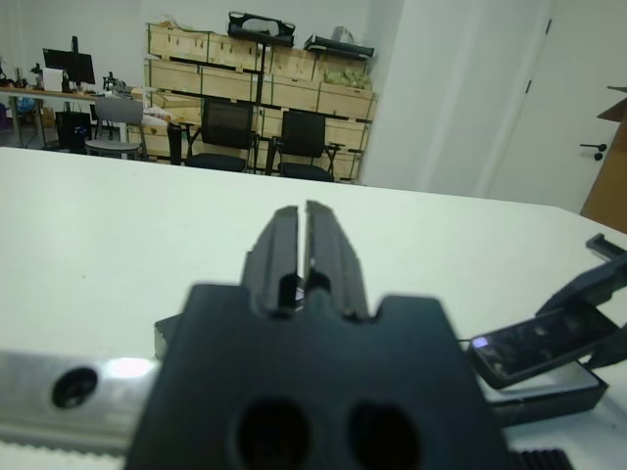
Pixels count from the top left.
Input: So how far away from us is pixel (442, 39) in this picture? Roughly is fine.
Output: ~270 cm
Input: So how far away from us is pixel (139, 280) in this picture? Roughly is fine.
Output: ~25 cm
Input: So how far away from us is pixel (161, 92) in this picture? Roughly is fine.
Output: ~306 cm
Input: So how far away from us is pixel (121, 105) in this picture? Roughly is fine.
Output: ~238 cm
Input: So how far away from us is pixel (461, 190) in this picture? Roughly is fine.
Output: ~325 cm
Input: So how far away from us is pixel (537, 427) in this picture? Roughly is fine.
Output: ~17 cm
